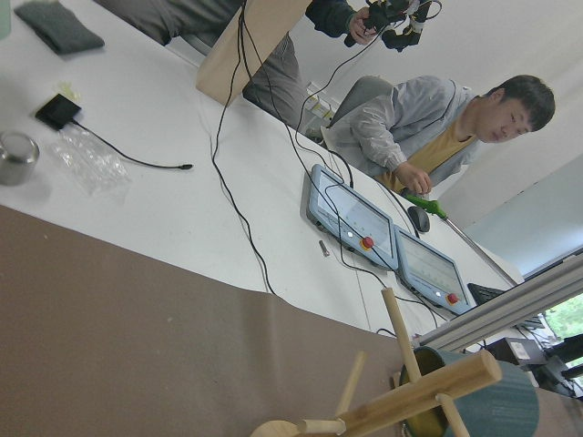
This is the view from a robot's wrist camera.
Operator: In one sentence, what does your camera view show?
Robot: A tilted view of a white table with cables and two control tablets on it, a person sitting behind it, and a brown surface with a wooden peg stand in the foreground.
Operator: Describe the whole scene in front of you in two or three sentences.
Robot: The view is tilted, with a brown surface in the foreground and a white table beyond it holding two tablet-like control panels with red buttons, several black cables, a small metal container and a crumpled clear plastic bag. A person in a light jacket over a yellow-brown top sits at the far side holding something green, and part of another person in grey trousers is visible at the top. A wooden stand with pegs and a dark greenish cylindrical container are near the bottom right.
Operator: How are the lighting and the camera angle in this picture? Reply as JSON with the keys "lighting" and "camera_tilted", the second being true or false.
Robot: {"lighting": "bright indoor light with a slightly washed-out look", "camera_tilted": true}
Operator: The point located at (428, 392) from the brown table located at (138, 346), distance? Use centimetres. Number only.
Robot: 30.1
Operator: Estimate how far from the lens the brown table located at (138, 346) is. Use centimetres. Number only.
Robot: 45.8
